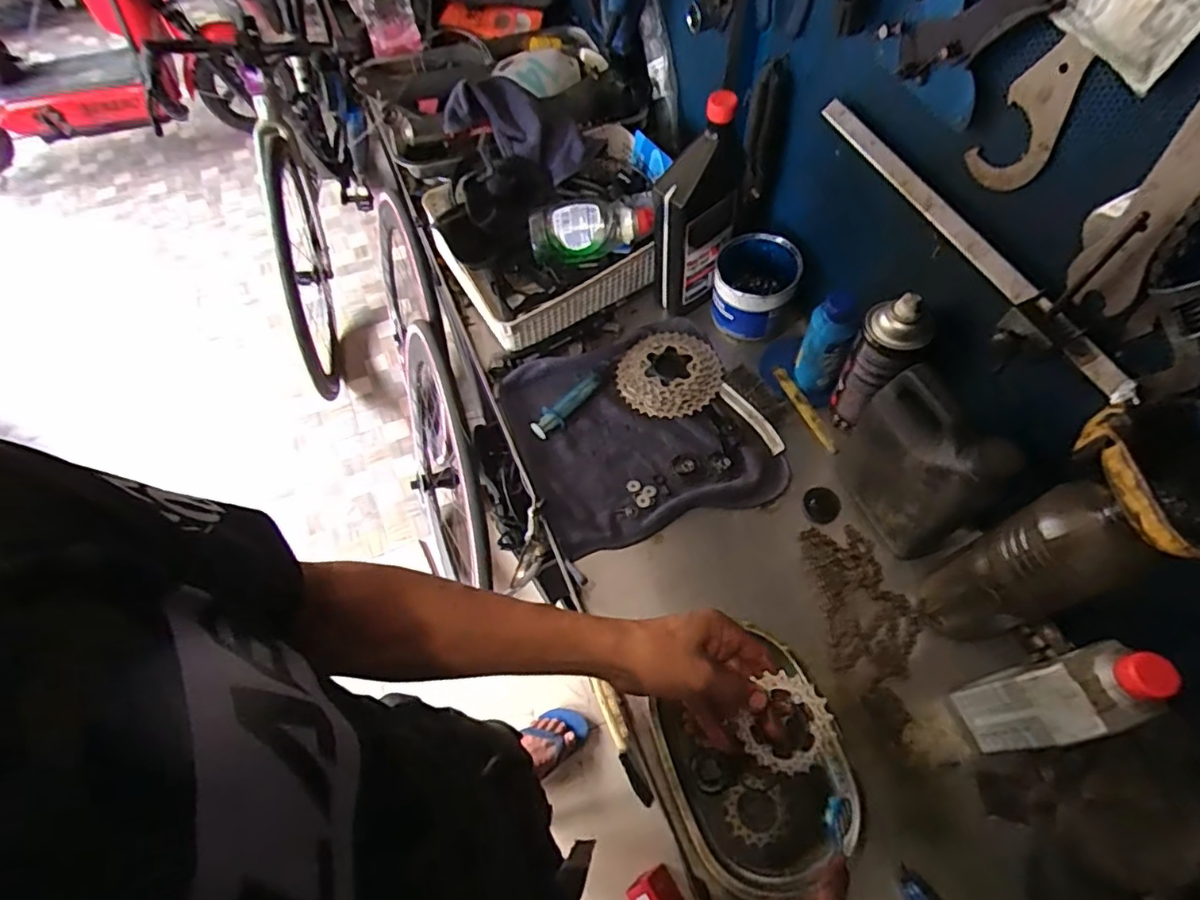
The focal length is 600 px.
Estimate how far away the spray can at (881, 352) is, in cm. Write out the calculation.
Edges: (830, 412), (930, 312)
Physical size ≈ 14.8 cm
Size in pixels = √((930 − 830)² + (412 − 312)²) = 141 px
Distance from the camera = focal length × physical size ÷ size in pixels = 600 × 14.8 ÷ 141 = 63.0 cm
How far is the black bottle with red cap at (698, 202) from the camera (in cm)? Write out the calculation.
Edges: (711, 93), (681, 314)
Physical size ≈ 26.2 cm
Size in pixels = √((711 − 681)² + (314 − 93)²) = 223 px
Distance from the camera = focal length × physical size ÷ size in pixels = 600 × 26.2 ÷ 223 = 70.5 cm
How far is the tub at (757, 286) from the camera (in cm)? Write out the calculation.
Edges: (757, 232), (757, 341)
Physical size ≈ 13.7 cm
Size in pixels = 341 − 232 = 109 px
Distance from the camera = focal length × physical size ÷ size in pixels = 600 × 13.7 ÷ 109 = 75.4 cm
